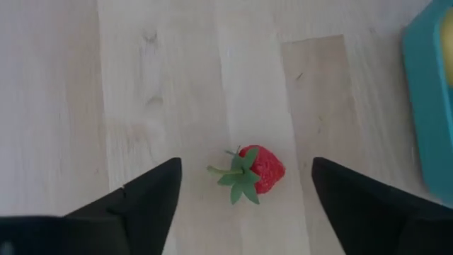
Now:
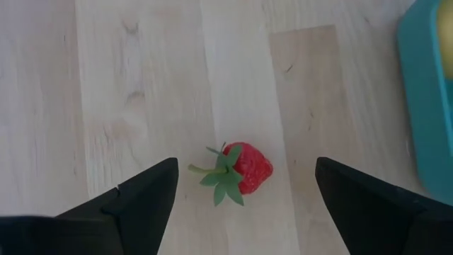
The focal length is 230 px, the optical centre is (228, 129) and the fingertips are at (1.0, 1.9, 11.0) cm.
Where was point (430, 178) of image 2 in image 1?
[435, 183]
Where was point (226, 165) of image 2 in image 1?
[242, 166]
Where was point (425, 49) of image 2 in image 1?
[428, 60]
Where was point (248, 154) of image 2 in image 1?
[263, 157]
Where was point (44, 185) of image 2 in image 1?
[68, 184]
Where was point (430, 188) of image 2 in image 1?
[435, 194]
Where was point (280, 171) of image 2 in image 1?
[292, 172]
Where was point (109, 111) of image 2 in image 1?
[130, 115]
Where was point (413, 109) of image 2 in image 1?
[418, 116]
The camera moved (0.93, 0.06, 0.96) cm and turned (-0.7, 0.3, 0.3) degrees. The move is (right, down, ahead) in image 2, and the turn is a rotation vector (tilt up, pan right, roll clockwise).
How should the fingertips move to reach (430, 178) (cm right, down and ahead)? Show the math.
Match in image 1: (435, 183)
Lens distortion: small
Without the rotation = (435, 183) rotated by (0.7, -0.3, -0.3) degrees = (433, 179)
Parallax in x = 433 - 430 = 3 px, too small to triangulate
Estimated depth ≈ 13.5 cm
Right of the camera = (x - centre x) * depth / focal length = (430 - 228) * 13.5 / 230 = 11.9 cm
Down from the camera = (y - centre y) * depth / focal length = (178 - 129) * 13.5 / 230 = 2.9 cm
From the fingertips = (right, down, depth) - fingertips = (11.9, 2.9, 13.5) - (1.0, 1.9, 11.0) = (10.9, 1.0, 2.5) cm
If I closed now, would that point be between the fingertips? no
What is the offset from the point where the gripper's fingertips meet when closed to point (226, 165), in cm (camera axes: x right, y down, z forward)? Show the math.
Match in image 1: (242, 166)
Lens distortion: small
Without the rotation = (242, 166) rotated by (0.7, -0.3, -0.3) degrees = (241, 163)
Parallax in x = 241 - 226 = 15 px
Pixels from centre = 241 - 228 = 13 px
Depth = (focal length * move right - pixels from centre * move ahead) / parallax = (230 * 0.93 - 13 * 0.96) / 15 = (213.9 - 12.48) / 15 = 201.42 / 15 = 13.4 cm
Right of the camera = (x - centre x) * depth / focal length = (226 - 228) * 13.4 / 230 = -0.1 cm
Down from the camera = (y - centre y) * depth / focal length = (165 - 129) * 13.4 / 230 = 2.1 cm
From the fingertips = (right, down, depth) - fingertips = (-0.1, 2.1, 13.4) - (1.0, 1.9, 11.0) = (-1.1, 0.2, 2.4) cm
If I closed now, would that point be between the fingertips? no
